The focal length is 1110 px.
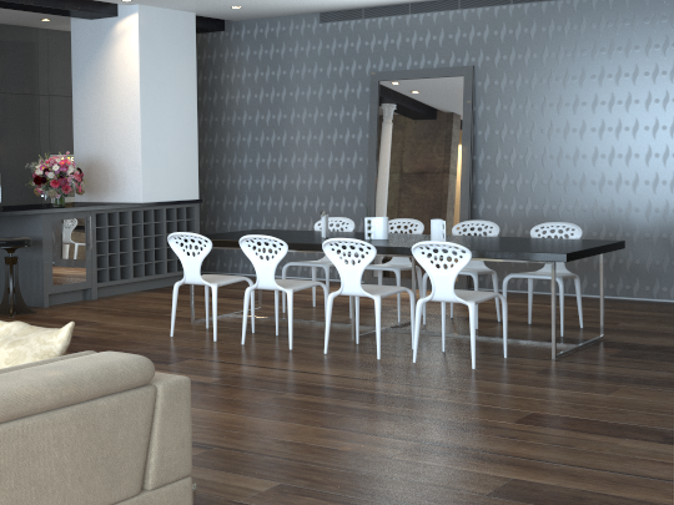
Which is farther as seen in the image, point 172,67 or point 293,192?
point 293,192

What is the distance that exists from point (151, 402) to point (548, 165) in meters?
7.65

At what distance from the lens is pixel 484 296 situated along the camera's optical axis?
7489 millimetres

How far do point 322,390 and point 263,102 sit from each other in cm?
663

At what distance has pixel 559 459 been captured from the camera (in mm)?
5159

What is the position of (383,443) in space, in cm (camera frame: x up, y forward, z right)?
(-92, 544, 22)

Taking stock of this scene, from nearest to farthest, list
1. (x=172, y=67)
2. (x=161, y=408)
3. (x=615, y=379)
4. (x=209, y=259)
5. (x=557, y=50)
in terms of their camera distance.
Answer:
(x=161, y=408) < (x=615, y=379) < (x=557, y=50) < (x=172, y=67) < (x=209, y=259)

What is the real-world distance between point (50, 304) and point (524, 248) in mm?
4937

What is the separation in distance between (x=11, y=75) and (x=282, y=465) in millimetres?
8982

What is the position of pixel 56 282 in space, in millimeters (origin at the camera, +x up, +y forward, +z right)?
(-289, 10510, -2689)

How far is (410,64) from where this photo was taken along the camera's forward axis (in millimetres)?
11666

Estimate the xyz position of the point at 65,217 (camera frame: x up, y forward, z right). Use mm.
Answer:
(336, 10565, -2624)

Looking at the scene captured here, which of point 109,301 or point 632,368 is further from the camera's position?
point 109,301

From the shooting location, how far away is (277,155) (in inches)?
499

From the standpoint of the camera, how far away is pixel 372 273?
11875mm

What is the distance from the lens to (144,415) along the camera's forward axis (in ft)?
12.8

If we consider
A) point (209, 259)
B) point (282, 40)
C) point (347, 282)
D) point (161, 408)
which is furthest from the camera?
point (209, 259)

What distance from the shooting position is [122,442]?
12.5ft

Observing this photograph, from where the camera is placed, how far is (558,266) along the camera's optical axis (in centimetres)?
899

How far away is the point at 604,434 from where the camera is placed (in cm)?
561

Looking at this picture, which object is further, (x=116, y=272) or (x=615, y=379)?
(x=116, y=272)

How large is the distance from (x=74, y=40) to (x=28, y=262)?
273 cm

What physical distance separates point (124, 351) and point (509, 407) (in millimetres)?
3090
